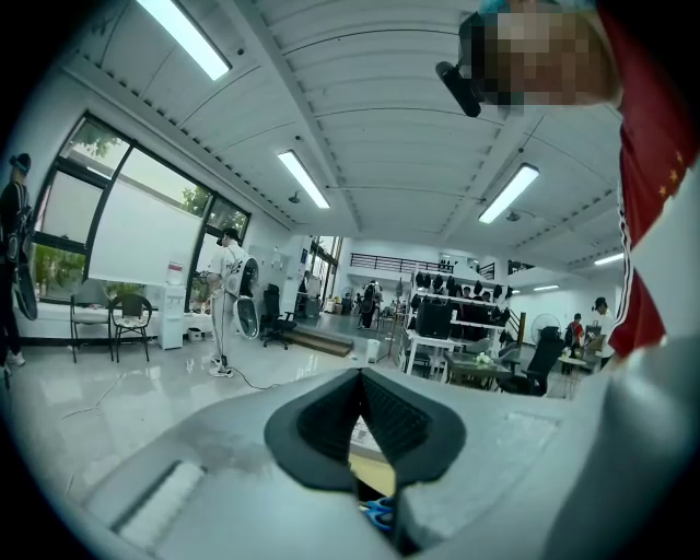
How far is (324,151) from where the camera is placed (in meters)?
1.575

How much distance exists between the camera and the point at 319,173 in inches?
83.59

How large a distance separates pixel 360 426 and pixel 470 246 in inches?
151.89

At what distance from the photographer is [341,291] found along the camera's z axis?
16.107 feet

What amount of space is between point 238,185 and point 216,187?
41.2 centimetres

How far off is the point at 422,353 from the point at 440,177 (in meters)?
2.571

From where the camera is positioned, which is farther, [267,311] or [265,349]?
[267,311]

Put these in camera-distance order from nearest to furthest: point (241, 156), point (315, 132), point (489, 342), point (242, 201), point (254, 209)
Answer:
1. point (315, 132)
2. point (241, 156)
3. point (489, 342)
4. point (242, 201)
5. point (254, 209)

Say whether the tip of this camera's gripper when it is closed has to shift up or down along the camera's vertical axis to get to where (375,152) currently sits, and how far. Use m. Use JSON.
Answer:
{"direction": "up", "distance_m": 1.585}

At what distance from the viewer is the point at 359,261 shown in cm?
490.5

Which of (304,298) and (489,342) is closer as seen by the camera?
(489,342)

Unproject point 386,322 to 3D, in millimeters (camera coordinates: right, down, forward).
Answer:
(938, 1097, 4502)

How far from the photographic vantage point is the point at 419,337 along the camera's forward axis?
2005 mm

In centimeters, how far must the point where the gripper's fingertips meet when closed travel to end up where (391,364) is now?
310.8

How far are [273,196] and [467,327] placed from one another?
4504 mm

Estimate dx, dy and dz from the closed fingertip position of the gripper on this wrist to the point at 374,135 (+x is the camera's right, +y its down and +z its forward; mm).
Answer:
(217, -1614, 1270)

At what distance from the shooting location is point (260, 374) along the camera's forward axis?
5.585ft

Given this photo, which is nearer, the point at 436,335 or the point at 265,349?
the point at 436,335

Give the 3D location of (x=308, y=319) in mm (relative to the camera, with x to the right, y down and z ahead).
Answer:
(-1191, 995, 4301)

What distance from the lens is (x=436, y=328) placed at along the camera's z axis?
6.831 feet

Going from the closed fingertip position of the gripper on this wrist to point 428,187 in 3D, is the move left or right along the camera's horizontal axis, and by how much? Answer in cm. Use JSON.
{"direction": "right", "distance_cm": 105.2}

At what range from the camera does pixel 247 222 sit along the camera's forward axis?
2990 millimetres

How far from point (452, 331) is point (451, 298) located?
0.692m

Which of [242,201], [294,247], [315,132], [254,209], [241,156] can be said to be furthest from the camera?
[294,247]

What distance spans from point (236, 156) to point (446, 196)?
121.60 inches

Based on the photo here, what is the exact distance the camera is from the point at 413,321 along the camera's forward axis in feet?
8.825

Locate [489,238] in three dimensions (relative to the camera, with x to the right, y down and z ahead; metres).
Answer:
(2.889, -0.939, 2.850)
